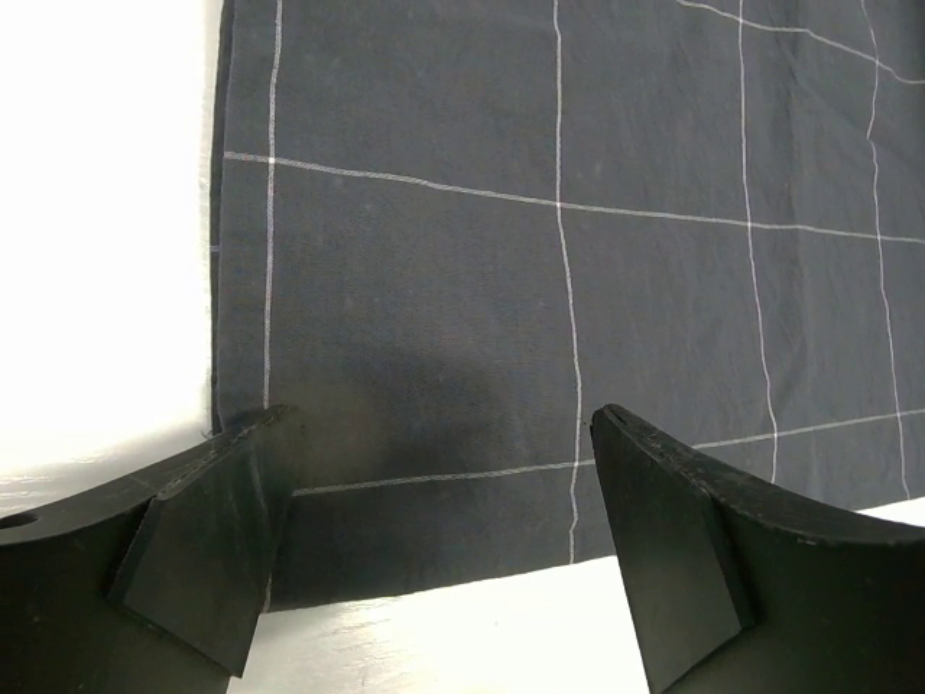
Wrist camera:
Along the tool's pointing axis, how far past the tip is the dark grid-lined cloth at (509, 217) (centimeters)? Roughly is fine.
7 centimeters
